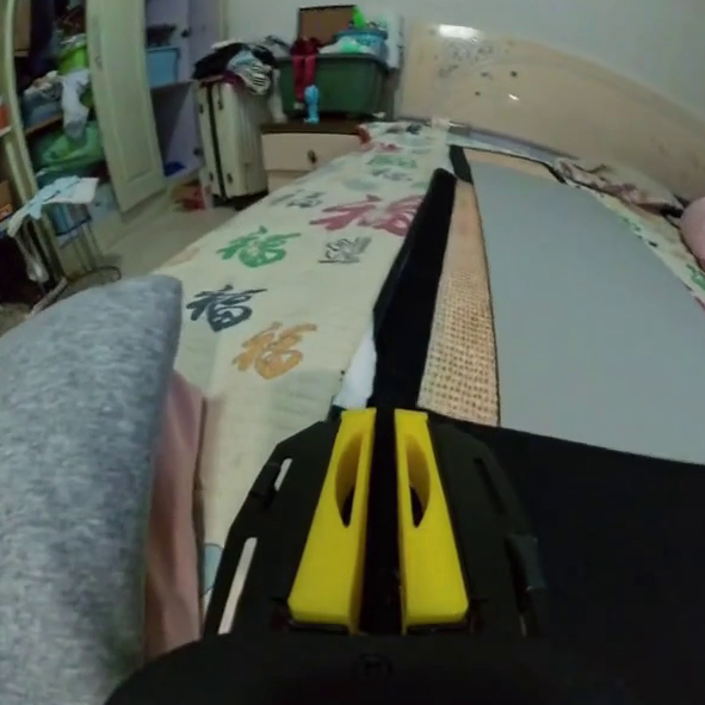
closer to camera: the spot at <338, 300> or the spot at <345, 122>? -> It's the spot at <338, 300>.
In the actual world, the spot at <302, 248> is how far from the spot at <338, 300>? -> About 14.8 cm apart.
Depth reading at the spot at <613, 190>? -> About 110.9 cm from the camera.
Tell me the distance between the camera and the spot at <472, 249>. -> Roughly 46.2 cm from the viewpoint.
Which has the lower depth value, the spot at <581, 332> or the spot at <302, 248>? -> That would be the spot at <581, 332>.
